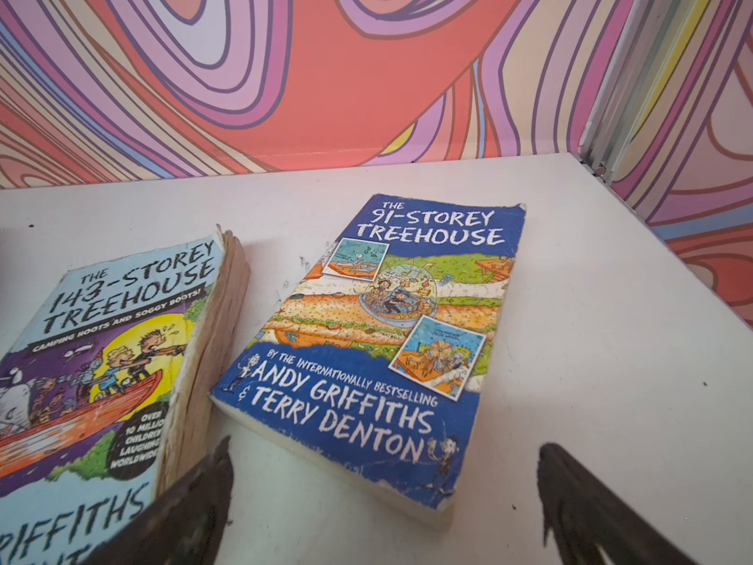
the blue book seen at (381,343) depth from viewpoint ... 17.9 centimetres
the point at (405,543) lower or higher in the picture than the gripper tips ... Lower
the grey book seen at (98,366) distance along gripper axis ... 7.7 centimetres
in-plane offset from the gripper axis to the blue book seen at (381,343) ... Left 0.7 centimetres, down 2.1 centimetres
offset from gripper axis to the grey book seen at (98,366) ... Left 16.8 centimetres, down 3.3 centimetres
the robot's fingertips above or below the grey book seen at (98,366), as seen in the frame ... Below
